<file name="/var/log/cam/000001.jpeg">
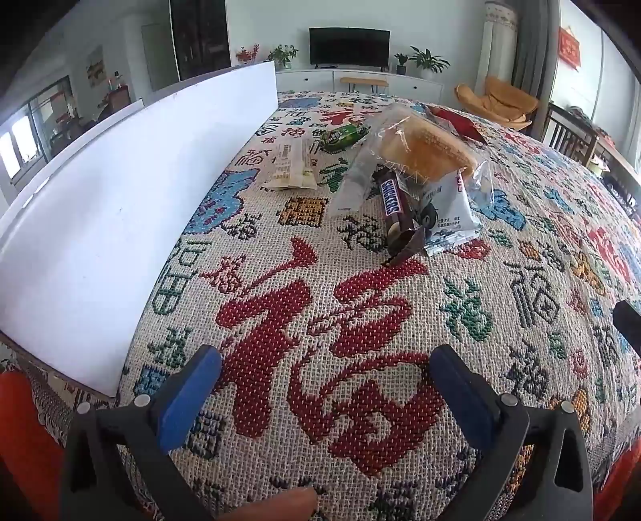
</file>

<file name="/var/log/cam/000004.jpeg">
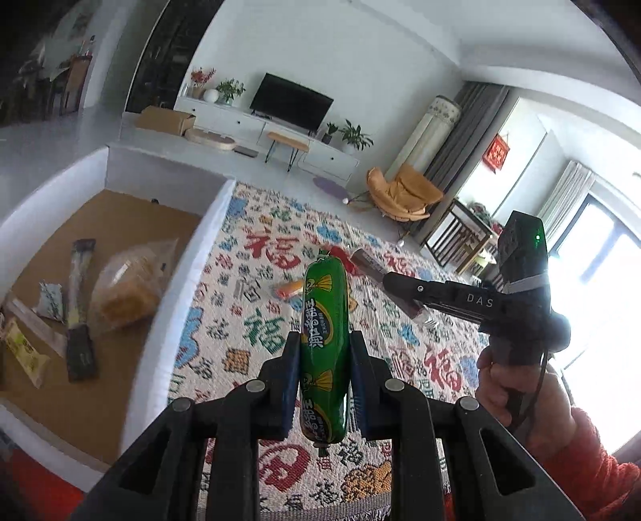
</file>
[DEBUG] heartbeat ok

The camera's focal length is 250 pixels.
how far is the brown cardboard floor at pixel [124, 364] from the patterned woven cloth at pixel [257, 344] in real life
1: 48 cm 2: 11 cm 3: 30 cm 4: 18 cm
4
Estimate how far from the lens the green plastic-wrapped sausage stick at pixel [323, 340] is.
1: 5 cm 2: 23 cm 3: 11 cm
3
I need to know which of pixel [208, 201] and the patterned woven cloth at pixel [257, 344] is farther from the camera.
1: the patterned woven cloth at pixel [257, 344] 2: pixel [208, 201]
2
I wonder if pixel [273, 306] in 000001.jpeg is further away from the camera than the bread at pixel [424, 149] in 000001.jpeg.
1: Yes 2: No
2
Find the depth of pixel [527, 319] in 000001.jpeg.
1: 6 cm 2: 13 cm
2
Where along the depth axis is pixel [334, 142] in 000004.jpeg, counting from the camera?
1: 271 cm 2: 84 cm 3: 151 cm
1
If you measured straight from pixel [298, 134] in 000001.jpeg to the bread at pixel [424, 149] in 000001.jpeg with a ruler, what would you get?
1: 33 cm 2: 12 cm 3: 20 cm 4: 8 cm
3
